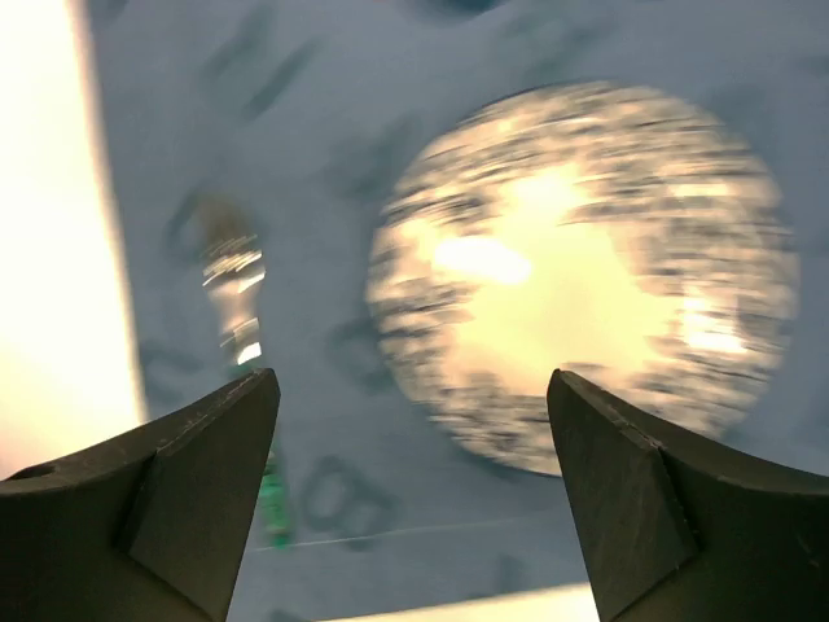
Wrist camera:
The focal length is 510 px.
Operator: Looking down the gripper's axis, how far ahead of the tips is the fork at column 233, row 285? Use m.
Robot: 0.13 metres
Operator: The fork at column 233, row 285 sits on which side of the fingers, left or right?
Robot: Left
